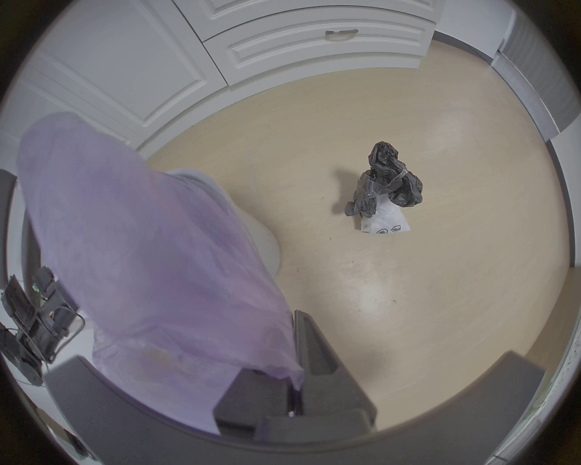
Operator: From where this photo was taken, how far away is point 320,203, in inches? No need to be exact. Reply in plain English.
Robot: The depth of point 320,203 is 15 inches.
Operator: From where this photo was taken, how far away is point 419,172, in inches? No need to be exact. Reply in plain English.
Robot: The depth of point 419,172 is 13 inches.
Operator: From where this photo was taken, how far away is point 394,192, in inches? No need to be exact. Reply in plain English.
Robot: The depth of point 394,192 is 9 inches.
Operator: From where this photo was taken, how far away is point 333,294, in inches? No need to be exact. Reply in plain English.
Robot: The depth of point 333,294 is 13 inches.
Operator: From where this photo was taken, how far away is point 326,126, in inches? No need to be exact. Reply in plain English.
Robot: The depth of point 326,126 is 15 inches.
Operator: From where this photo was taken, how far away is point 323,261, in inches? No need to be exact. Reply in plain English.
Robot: The depth of point 323,261 is 14 inches.
